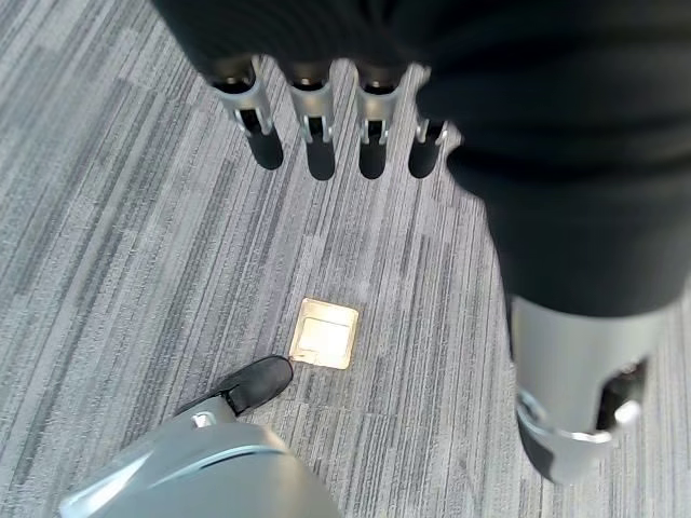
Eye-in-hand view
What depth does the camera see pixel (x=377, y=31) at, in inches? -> 2.5 inches
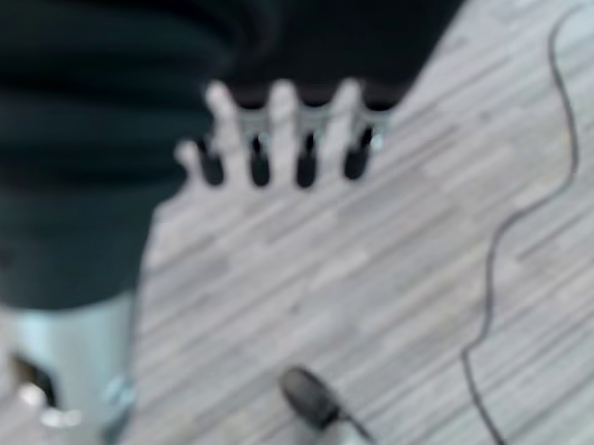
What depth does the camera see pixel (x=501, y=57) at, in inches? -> 32.0 inches
